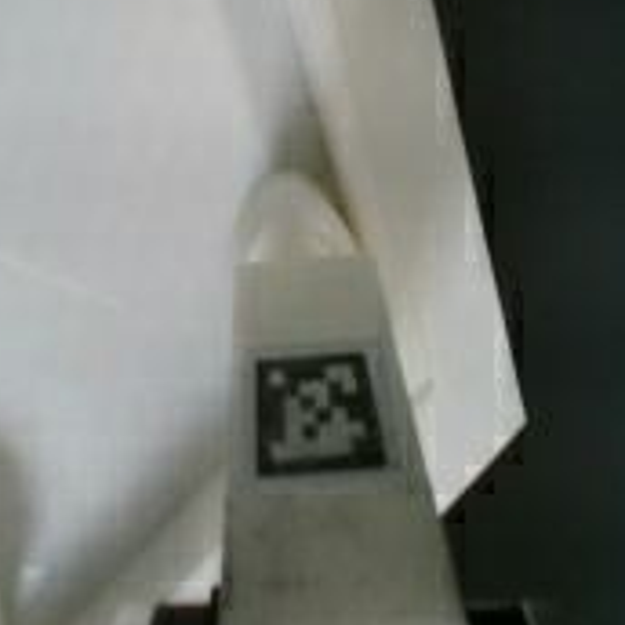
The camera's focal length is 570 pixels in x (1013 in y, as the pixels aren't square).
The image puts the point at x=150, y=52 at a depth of 15 cm.
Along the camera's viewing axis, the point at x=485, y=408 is 16 cm out.
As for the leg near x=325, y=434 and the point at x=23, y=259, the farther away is the point at x=23, y=259.
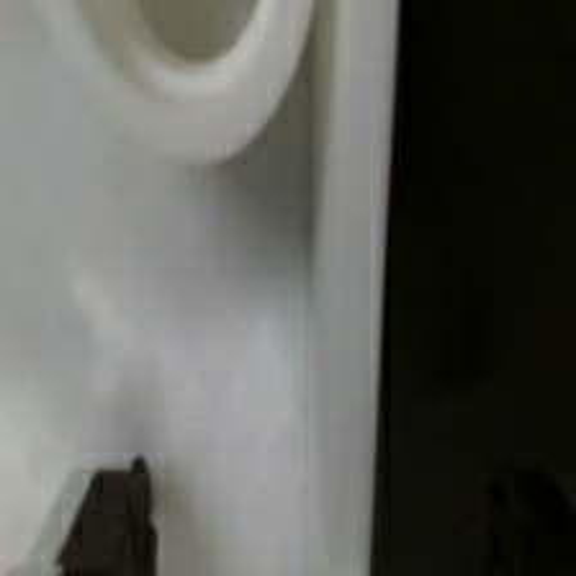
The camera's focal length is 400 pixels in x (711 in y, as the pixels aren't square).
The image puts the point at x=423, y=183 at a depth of 9 cm.
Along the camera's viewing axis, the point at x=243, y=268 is 8 cm out.
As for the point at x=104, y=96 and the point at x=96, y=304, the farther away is the point at x=96, y=304.
